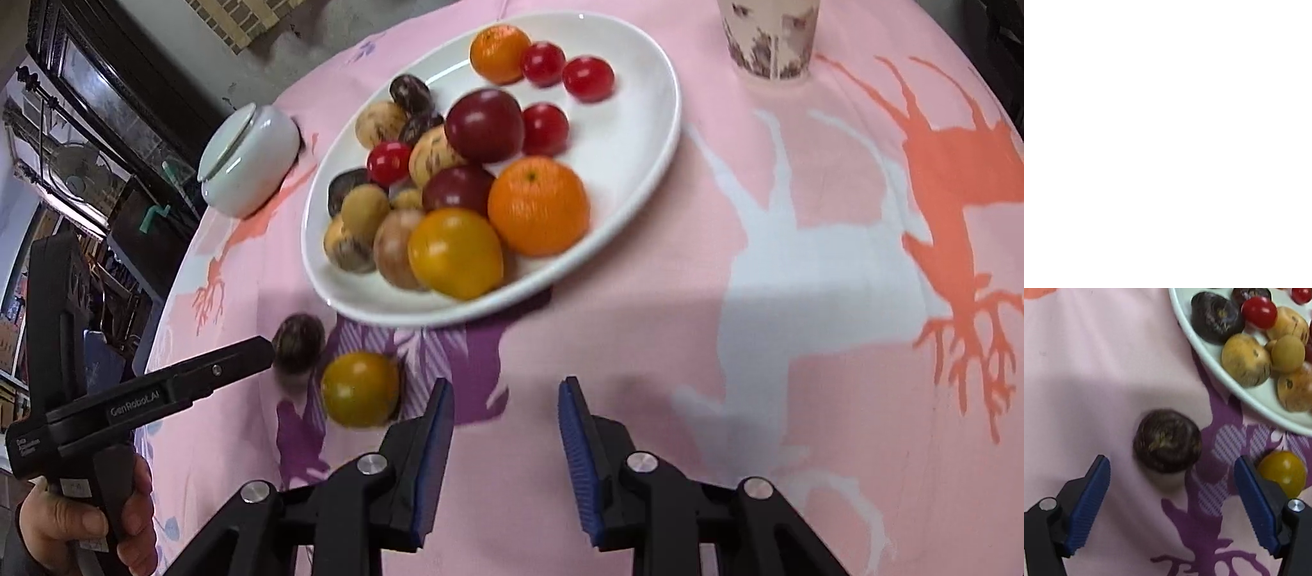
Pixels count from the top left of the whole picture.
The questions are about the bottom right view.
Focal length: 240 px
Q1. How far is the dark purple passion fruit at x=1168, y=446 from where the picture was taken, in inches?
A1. Around 5.5 in

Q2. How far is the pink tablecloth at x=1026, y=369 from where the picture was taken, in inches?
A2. Around 5.9 in

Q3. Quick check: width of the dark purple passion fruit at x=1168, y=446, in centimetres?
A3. Around 4.2 cm

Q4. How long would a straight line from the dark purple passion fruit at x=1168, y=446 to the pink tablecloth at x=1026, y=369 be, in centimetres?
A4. Around 11.7 cm

